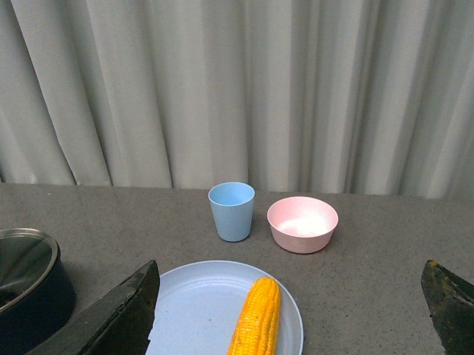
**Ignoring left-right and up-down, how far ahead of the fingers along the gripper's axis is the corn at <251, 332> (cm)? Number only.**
14.6

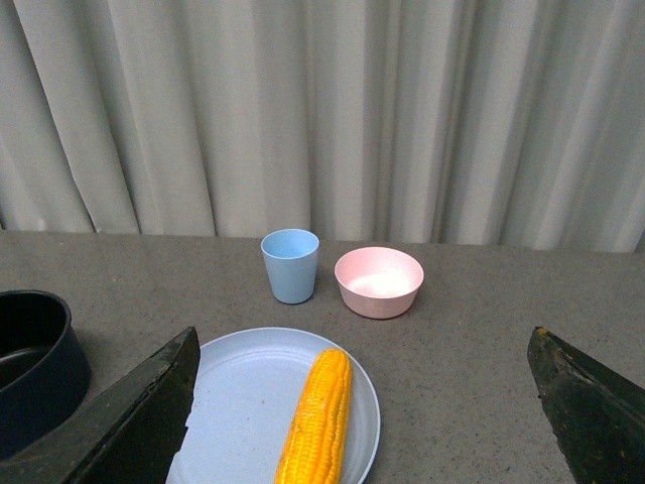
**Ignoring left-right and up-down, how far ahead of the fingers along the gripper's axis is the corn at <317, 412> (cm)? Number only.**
15.1

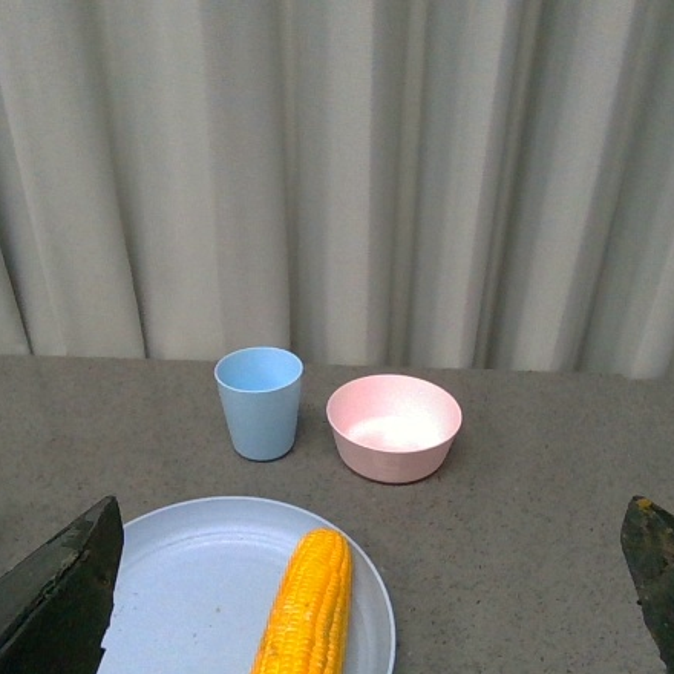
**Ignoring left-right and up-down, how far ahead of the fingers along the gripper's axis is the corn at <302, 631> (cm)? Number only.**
14.8

